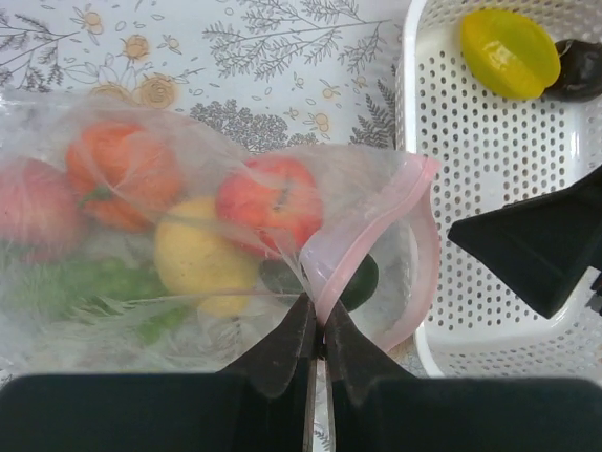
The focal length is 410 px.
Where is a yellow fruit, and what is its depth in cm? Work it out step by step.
Position in the image: (511, 52)
Edges: (464, 54), (558, 54)
Span in the image = 558 − 464 = 94 px
Actual span ≈ 7.7 cm
Distance from the camera = focal length × actual span ÷ span in the image = 410 × 7.7 ÷ 94 = 33.6 cm
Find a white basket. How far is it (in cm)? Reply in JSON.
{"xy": [506, 151], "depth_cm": 40.4}
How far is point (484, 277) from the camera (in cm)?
41.0
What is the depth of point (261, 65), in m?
0.36
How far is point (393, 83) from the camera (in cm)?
38.1
